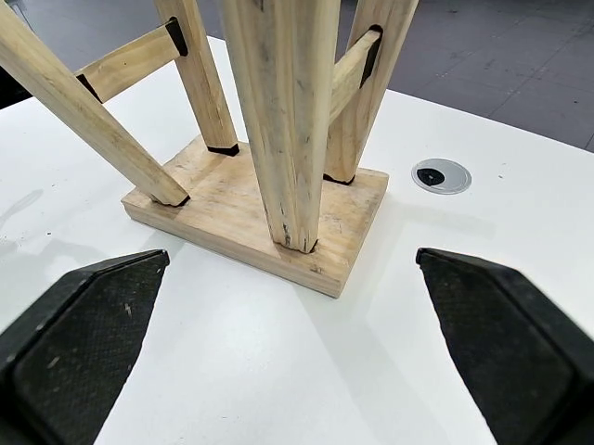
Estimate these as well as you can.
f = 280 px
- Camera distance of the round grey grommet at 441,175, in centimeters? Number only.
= 30.7
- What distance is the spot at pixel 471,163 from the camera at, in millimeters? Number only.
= 314
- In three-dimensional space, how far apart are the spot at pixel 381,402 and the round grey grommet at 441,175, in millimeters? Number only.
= 239
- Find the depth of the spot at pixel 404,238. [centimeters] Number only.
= 26.0
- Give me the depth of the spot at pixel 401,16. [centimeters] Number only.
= 17.2
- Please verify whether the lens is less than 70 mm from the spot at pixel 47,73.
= no
